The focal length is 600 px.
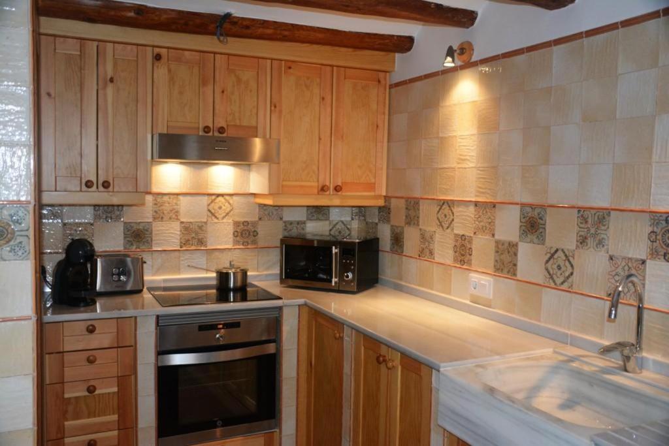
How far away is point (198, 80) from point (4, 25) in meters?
1.39

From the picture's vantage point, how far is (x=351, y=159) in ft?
11.6

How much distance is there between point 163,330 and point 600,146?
80.9 inches

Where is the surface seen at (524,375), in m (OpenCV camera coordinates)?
(0.68, 0.55, 2.18)

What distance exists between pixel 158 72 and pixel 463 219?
1.70m

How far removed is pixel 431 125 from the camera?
3205mm

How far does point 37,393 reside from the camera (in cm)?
197

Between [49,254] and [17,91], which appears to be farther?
[49,254]

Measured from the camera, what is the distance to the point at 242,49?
10.5 feet

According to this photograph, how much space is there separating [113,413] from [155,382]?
224mm

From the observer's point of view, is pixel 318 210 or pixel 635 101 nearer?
pixel 635 101

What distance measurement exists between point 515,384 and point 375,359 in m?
0.59

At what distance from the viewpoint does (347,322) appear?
2.71 m

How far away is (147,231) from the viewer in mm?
3365

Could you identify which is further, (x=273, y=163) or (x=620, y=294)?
(x=273, y=163)

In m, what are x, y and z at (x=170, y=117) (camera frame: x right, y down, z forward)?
(-0.84, -0.54, 3.10)

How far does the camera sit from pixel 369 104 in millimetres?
3541

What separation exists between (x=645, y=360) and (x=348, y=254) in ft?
5.29

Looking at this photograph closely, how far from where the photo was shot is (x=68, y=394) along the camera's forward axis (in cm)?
270

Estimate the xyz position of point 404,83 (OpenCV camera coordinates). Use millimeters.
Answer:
(398, -799, 3447)

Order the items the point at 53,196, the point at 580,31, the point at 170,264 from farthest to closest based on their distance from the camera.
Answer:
1. the point at 170,264
2. the point at 53,196
3. the point at 580,31

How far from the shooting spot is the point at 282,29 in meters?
3.17

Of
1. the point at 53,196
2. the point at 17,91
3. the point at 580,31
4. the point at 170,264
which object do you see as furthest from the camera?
the point at 170,264
